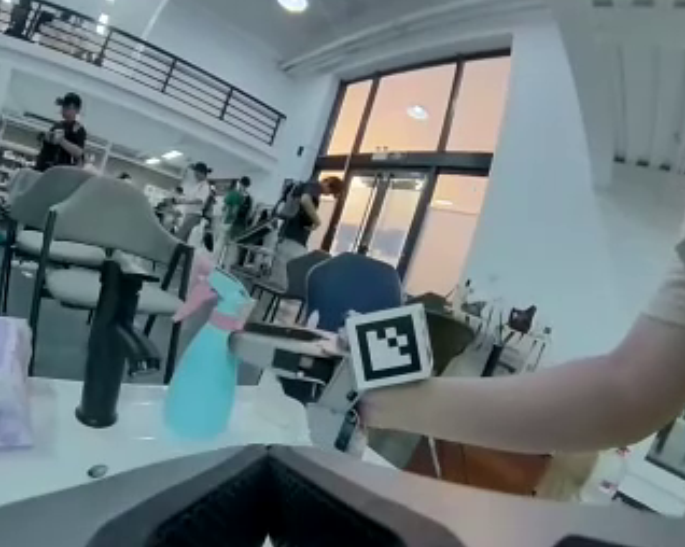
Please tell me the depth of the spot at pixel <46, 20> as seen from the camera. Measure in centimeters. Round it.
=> approximately 311 centimetres
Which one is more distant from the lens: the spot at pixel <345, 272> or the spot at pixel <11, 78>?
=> the spot at pixel <11, 78>
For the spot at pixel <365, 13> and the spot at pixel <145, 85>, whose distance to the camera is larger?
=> the spot at pixel <365, 13>
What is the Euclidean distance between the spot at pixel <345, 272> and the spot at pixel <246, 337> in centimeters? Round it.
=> approximately 119 centimetres
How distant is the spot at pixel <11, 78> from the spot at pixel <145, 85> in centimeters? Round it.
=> approximately 225 centimetres
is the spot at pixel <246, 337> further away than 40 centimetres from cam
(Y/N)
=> N
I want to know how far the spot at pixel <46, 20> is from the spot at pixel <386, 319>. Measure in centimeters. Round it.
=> approximately 682 centimetres
